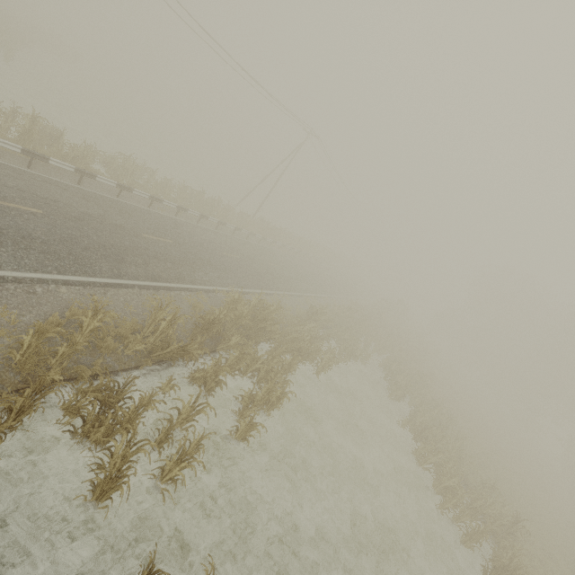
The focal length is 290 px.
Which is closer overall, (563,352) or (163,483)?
(163,483)

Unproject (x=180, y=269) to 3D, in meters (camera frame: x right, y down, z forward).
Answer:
(-5.30, -0.91, 14.20)

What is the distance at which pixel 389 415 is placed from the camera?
1836cm

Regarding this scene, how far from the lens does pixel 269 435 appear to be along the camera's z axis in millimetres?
10797

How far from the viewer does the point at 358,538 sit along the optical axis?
31.8 ft

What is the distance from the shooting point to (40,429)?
650 centimetres

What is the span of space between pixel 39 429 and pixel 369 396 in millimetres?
17022

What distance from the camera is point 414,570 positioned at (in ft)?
33.3

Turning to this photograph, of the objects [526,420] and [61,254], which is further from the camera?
[526,420]

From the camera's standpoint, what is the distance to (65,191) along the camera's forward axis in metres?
13.0

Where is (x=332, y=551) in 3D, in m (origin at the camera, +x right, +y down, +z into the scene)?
(1.38, 8.03, 8.76)

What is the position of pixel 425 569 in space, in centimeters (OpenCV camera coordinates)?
(506, 1032, 1054)

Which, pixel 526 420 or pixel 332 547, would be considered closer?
pixel 332 547

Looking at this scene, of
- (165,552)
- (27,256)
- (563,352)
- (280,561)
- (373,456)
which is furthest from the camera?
(563,352)

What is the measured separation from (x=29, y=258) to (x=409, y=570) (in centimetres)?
1627

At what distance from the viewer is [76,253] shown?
33.8 ft

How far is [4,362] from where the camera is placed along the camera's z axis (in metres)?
6.41

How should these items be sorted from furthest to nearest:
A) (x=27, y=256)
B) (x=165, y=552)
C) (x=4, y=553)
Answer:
(x=27, y=256), (x=165, y=552), (x=4, y=553)

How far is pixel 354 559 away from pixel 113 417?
28.3 ft
